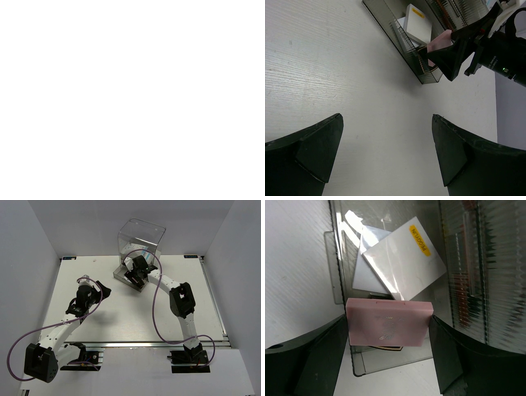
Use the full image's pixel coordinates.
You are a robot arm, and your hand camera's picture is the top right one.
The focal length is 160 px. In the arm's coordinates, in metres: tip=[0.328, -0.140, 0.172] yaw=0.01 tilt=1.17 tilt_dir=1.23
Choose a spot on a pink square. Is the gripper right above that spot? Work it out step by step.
Pink square: at (438, 40)
Going straight down, the gripper lands at: (330, 121)
Error right in the image ≈ 0.177 m
Error up in the image ≈ 0.166 m
Image right, in the arm's axes = (cos(yaw), sin(yaw)) = (cos(0.01), sin(0.01)) = (1.000, 0.010)
Image up, in the arm's axes = (-sin(yaw), cos(yaw)) = (-0.010, 1.000)
Move = error right × image right + error up × image up = 0.177 × (1.000, 0.010) + 0.166 × (-0.010, 1.000) = (0.175, 0.168) m
Target = tip + move = (0.328, -0.140) + (0.175, 0.168) = (0.503, 0.028) m
Distance to move = √(0.175² + 0.168²) = 0.243 m
Lined up (within 0.02 m)? 0.243 ≥ 0.02, so no
